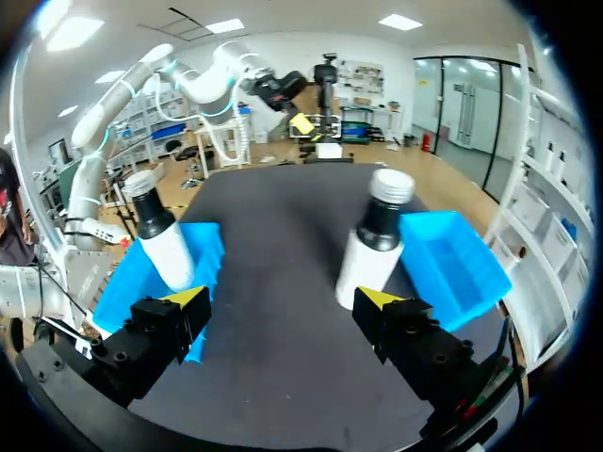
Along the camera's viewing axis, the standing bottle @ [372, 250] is 0.6 ft out.
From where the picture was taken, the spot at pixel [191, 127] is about 11.8 ft away.
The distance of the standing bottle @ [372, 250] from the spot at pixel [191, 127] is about 14.9 ft.
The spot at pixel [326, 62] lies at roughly 6.3 ft from the camera.
